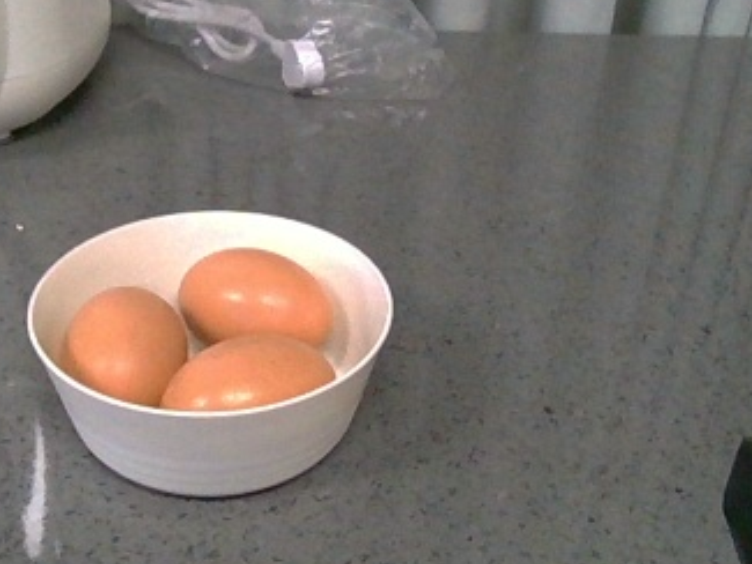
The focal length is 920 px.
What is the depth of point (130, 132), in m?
0.54
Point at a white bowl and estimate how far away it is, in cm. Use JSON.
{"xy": [251, 449], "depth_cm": 26.8}
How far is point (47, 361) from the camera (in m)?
0.27
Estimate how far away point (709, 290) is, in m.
0.39
